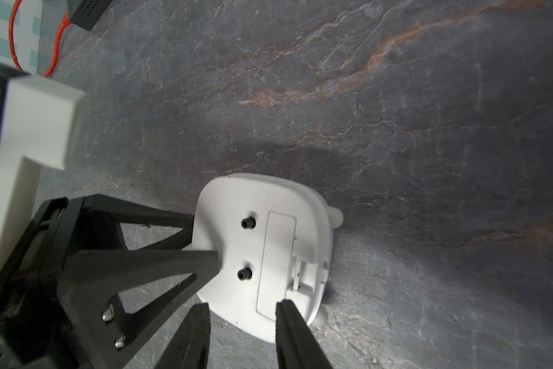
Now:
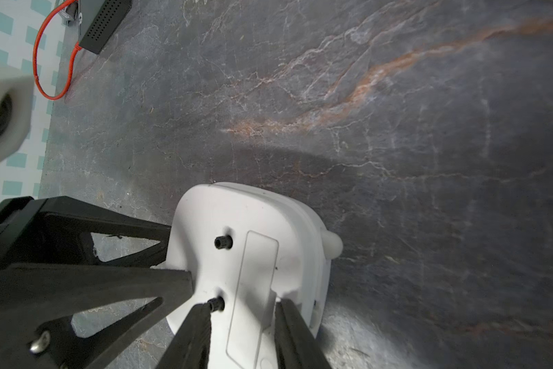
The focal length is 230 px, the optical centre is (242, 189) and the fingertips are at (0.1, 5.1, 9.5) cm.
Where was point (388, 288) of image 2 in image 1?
[400, 222]
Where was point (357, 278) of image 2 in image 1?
[374, 218]
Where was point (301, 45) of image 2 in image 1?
[318, 19]
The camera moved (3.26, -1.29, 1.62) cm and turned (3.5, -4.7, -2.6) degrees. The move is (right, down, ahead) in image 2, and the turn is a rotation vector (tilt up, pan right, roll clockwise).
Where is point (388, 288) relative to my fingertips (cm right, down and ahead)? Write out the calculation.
In image 1: (400, 222)
Lens distortion: small
With the camera's turn undone = (400, 222) rotated by (-3.5, 4.7, 2.6) degrees = (430, 247)
Disparity in x = 430 − 388 = 42 px
Pixels from centre = 430 − 242 = 188 px
Depth = (focal length × move right − pixels from centre × move ahead) ÷ disparity = (230 × 3.26 − 188 × 1.62) ÷ 42 = (749.8 − 304.56) ÷ 42 = 445.24 ÷ 42 = 10.6 cm
Right of the camera ≈ 6.8 cm
Down from the camera ≈ 4.3 cm
Offset = (right, down, depth) − fingertips = (6.8, 4.3, 10.6) − (0.1, 5.1, 9.5) = (6.7, -0.8, 1.1) cm
Would closing now pinch that exact spot? no
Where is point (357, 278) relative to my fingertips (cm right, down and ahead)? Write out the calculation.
In image 1: (374, 218)
Lens distortion: small
With the camera's turn undone = (374, 218) rotated by (-3.5, 4.7, 2.6) degrees = (400, 241)
Disparity in x = 400 − 357 = 43 px
Pixels from centre = 400 − 242 = 158 px
Depth = (focal length × move right − pixels from centre × move ahead) ÷ disparity = (230 × 3.26 − 158 × 1.62) ÷ 43 = (749.8 − 255.96) ÷ 43 = 493.84 ÷ 43 = 11.5 cm
Right of the camera ≈ 5.8 cm
Down from the camera ≈ 4.1 cm
Offset = (right, down, depth) − fingertips = (5.8, 4.1, 11.5) − (0.1, 5.1, 9.5) = (5.7, -1.0, 2.0) cm
Would closing now pinch that exact spot? no
